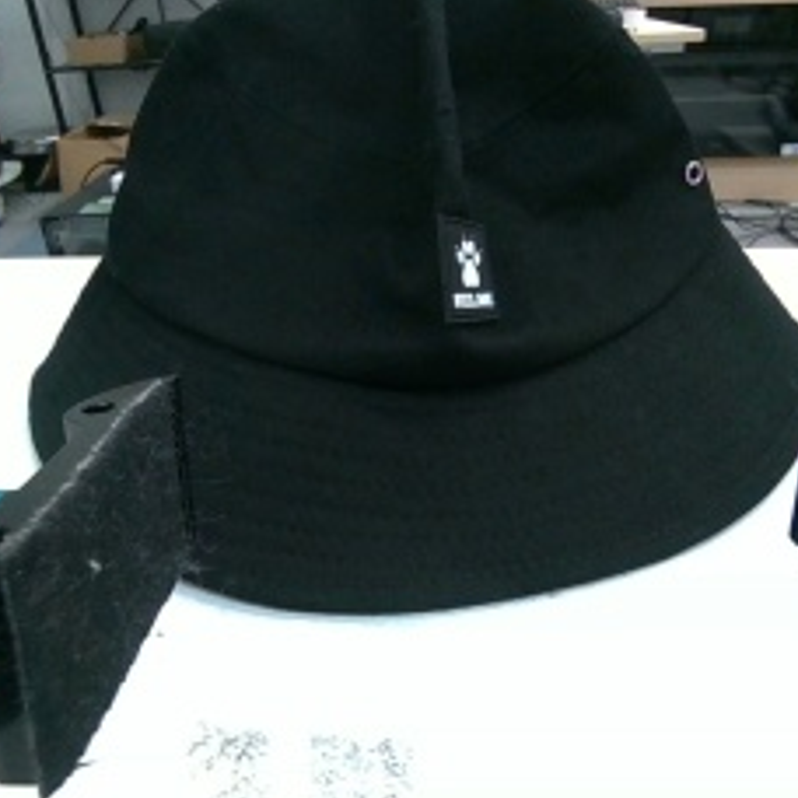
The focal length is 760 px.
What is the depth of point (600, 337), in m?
0.248
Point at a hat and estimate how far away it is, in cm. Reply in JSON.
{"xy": [425, 267], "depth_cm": 22.6}
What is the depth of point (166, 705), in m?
0.182
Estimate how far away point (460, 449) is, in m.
0.225
